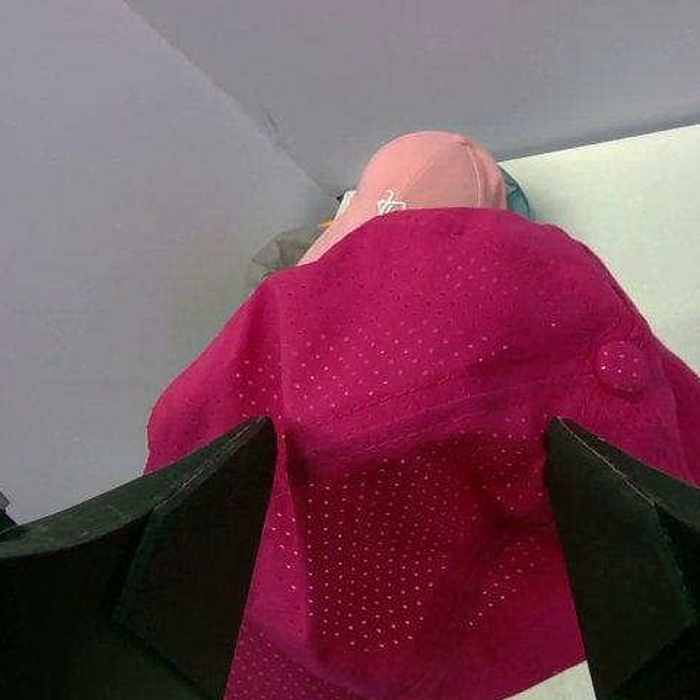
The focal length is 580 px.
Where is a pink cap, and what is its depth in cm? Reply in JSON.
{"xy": [428, 168], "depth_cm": 56.1}
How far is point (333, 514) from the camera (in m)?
0.148
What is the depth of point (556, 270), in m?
0.157
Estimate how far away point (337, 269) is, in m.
0.168
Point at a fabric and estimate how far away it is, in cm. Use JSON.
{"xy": [410, 360], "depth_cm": 14.7}
